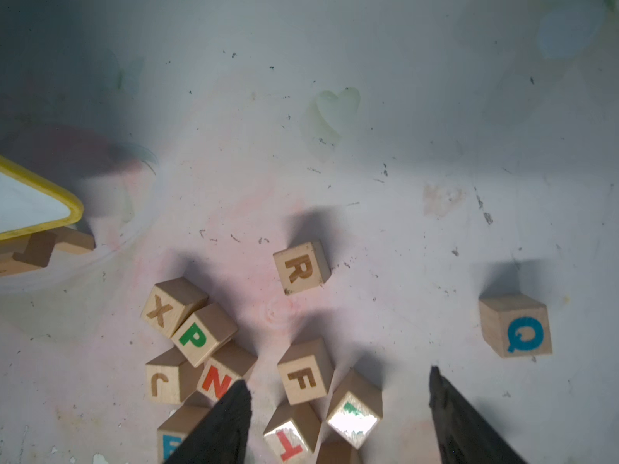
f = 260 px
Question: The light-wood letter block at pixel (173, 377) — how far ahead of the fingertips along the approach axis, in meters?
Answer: Roughly 0.074 meters ahead of the tips.

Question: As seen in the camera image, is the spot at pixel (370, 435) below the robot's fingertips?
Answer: Yes.

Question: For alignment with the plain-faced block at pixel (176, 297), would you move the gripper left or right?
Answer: From what I can see, left.

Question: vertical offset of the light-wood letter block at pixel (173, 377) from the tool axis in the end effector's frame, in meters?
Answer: It's 0.093 meters down.

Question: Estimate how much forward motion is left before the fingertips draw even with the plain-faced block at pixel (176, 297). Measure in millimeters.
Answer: Looks like 99 millimeters.

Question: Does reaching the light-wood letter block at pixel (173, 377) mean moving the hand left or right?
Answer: The light-wood letter block at pixel (173, 377)? left.

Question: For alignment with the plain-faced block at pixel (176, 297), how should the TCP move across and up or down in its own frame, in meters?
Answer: It's 0.124 meters left and 0.040 meters down.

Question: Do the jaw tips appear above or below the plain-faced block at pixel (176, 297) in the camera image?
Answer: In the camera image, the jaw tips are below the plain-faced block at pixel (176, 297).

